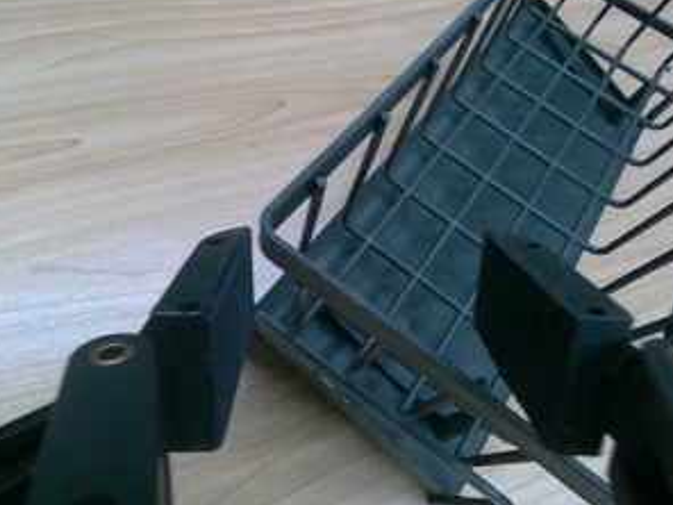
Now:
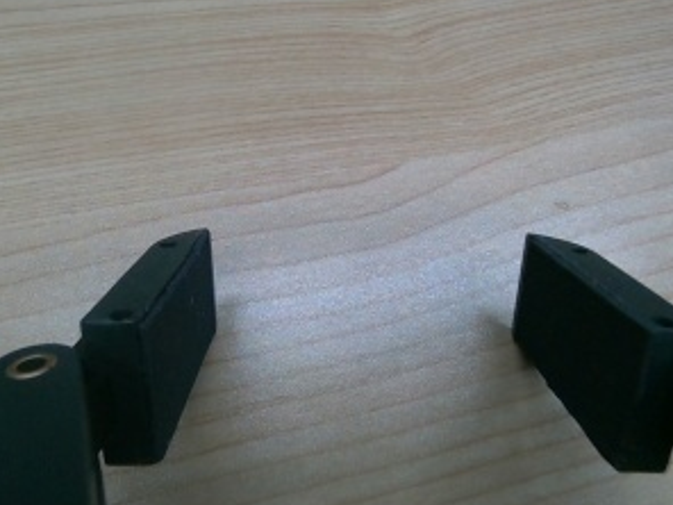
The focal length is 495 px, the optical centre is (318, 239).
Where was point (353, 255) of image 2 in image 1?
out of view
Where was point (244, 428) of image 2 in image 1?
out of view
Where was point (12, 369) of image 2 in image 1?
on the gripper
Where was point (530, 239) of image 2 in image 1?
on the gripper
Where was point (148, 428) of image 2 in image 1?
on the gripper
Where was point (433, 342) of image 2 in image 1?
out of view
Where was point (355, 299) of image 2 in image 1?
out of view
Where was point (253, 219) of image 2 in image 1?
out of view
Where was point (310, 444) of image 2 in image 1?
out of view
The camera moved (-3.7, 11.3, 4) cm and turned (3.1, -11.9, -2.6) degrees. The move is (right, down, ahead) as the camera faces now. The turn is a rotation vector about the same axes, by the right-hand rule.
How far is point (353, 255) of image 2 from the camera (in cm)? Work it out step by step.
In image 1: out of view, so can't triangulate
Depth by eye ≈ 11.9 cm
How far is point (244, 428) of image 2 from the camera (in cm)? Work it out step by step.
In image 1: out of view, so can't triangulate
Depth by eye ≈ 10.0 cm
